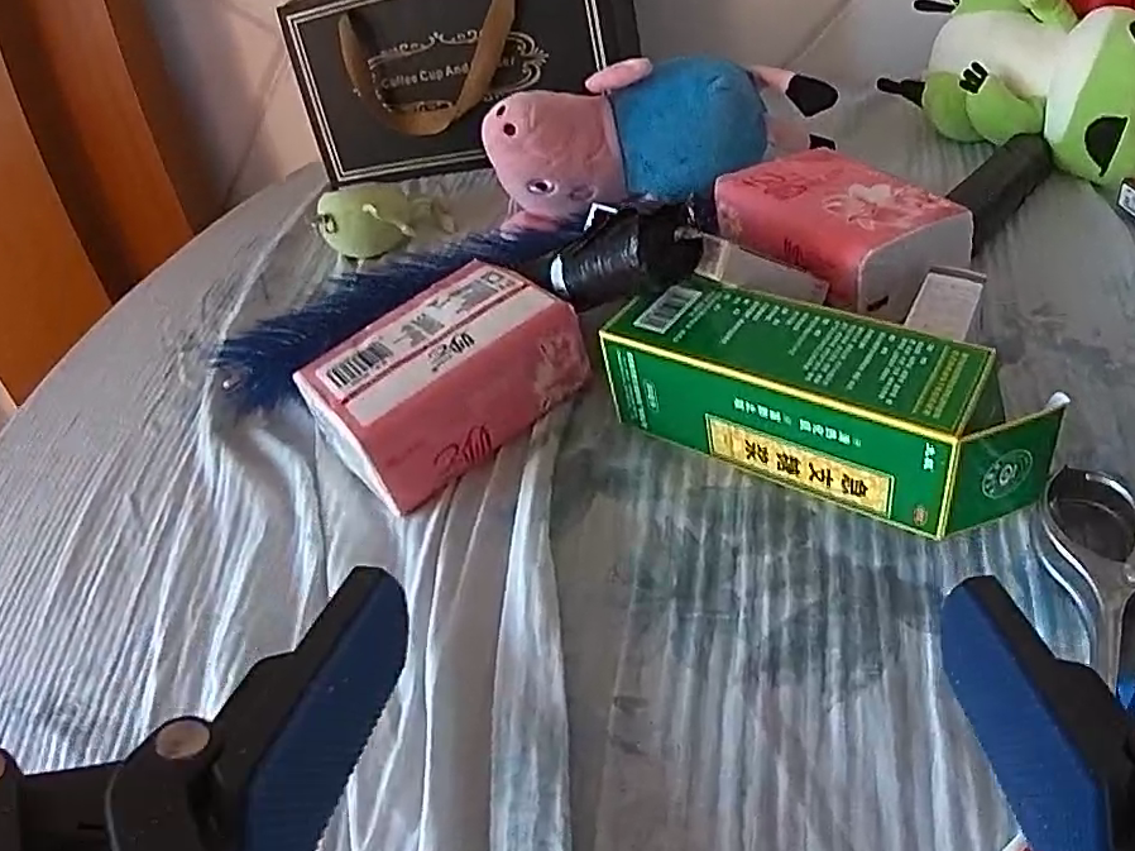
> To move the green frog plush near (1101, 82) toward the frame edge it is already nearest, should the wrist yaw left or right?
A) left
B) right
A
> Is the strip of image to the left of the green frog plush narrower than the strip to its right?
A) no
B) yes
A
